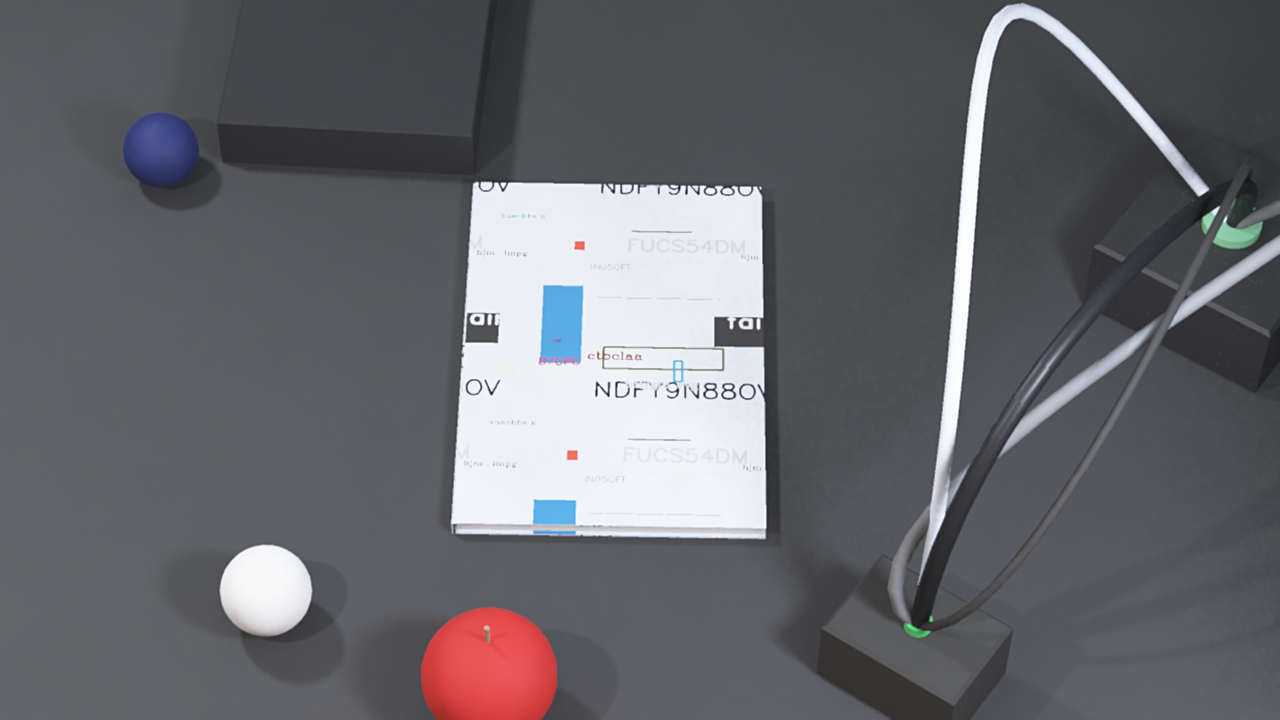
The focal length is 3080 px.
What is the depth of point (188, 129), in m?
1.625
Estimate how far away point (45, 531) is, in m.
1.499
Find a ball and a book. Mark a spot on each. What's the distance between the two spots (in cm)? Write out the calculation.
Ball: pixel (265, 590), depth ≈ 143.1 cm
Book: pixel (612, 363), depth ≈ 155.7 cm
Offset across the image ≈ 19.2 cm
Depth offset = 155.7 − 143.1 = 12.6 cm
Distance = √(offset across the image² + depth offset²) = √(19.2² + 12.6²) = 23.0 cm
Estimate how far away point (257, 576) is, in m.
1.433
